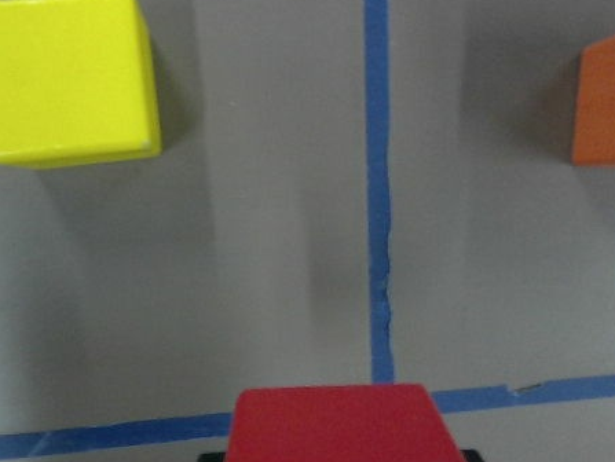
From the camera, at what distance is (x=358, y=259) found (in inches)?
10.27

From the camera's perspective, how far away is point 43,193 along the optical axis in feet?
0.794

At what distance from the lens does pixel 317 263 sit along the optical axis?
258 millimetres

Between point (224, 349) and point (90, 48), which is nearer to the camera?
point (90, 48)

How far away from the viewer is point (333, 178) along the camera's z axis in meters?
0.258

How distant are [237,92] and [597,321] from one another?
0.592 feet

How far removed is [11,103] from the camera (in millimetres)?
193

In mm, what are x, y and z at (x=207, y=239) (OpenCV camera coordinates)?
(-40, 4, 252)

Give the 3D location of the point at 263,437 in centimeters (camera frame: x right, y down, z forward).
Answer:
(-1.0, 4.7, 14.1)

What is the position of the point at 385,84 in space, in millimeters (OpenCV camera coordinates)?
(31, -58, 259)

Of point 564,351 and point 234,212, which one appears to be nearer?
point 234,212

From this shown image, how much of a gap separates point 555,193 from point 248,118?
131 millimetres

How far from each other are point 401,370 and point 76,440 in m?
0.135

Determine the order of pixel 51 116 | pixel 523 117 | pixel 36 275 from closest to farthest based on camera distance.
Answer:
pixel 51 116
pixel 36 275
pixel 523 117

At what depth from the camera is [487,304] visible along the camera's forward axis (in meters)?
0.270

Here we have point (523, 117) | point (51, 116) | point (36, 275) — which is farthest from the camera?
point (523, 117)

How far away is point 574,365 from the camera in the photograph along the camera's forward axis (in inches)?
10.91

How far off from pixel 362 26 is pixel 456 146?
0.200ft

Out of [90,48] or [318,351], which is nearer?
[90,48]

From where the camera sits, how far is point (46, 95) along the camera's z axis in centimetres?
19.4

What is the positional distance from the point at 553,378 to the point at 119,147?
203mm

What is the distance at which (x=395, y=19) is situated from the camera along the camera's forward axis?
25.8cm

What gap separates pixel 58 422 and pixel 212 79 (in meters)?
0.148
